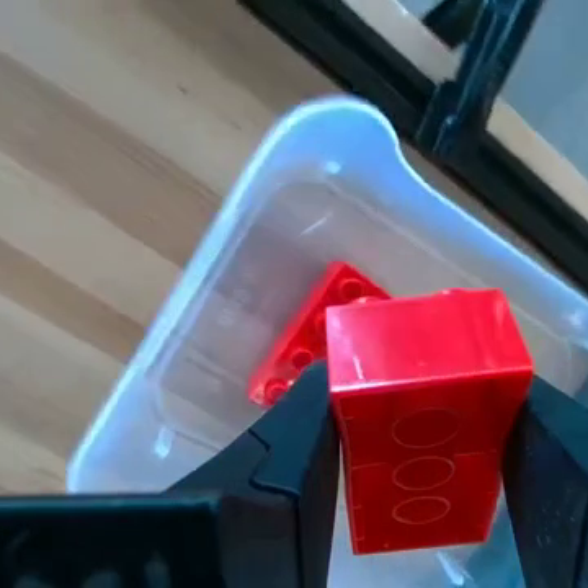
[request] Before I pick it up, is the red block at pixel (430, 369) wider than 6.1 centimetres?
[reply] No.
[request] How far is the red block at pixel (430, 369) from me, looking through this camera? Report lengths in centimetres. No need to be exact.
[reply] In this image, the depth of the red block at pixel (430, 369) is roughly 8 centimetres.
